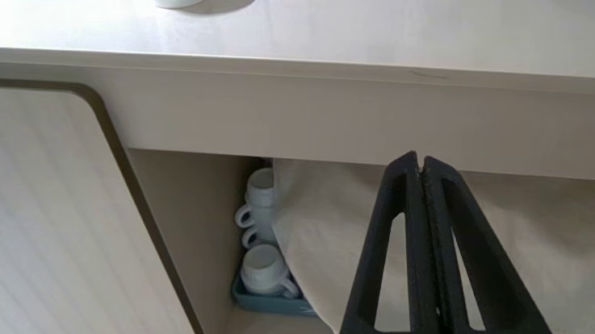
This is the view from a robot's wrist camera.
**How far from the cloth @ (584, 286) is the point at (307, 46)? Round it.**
47 cm

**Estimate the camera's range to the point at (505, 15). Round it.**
45 cm

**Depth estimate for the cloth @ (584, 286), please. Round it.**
62 cm

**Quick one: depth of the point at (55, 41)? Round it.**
48 cm

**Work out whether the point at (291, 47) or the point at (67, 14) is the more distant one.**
the point at (67, 14)

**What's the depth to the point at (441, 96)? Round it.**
41 cm

